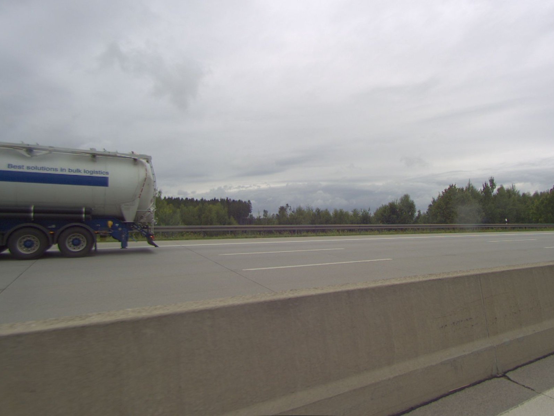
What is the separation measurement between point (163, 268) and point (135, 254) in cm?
316

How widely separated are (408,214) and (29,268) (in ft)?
255

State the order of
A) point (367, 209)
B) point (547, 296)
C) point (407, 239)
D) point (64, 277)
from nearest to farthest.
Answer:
1. point (547, 296)
2. point (64, 277)
3. point (407, 239)
4. point (367, 209)

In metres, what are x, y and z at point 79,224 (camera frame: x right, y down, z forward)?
(-7.07, 0.57, 12.76)

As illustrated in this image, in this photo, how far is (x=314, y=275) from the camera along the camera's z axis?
899 centimetres

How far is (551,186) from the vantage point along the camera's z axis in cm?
4998

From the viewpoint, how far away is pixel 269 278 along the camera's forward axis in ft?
28.7

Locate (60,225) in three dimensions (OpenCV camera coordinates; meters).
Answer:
(-7.61, 0.60, 12.60)

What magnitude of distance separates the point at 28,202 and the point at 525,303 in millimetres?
13810

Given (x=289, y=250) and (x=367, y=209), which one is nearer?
(x=289, y=250)

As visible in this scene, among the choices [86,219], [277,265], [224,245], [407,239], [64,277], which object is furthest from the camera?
[407,239]

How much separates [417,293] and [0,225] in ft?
44.6

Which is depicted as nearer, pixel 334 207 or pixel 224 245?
pixel 224 245

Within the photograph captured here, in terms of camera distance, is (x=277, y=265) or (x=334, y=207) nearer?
(x=277, y=265)

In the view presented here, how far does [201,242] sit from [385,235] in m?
12.6

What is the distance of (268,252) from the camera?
13564 mm

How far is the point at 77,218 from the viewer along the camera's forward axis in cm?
1287

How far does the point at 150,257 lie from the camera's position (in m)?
11.8

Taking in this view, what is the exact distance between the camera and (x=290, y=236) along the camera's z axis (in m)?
20.8

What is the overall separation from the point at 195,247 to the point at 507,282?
505 inches

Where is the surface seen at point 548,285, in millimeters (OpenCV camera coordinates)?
(3237, 887, 3857)

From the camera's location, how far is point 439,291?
2.97 m

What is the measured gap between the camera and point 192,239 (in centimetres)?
1461
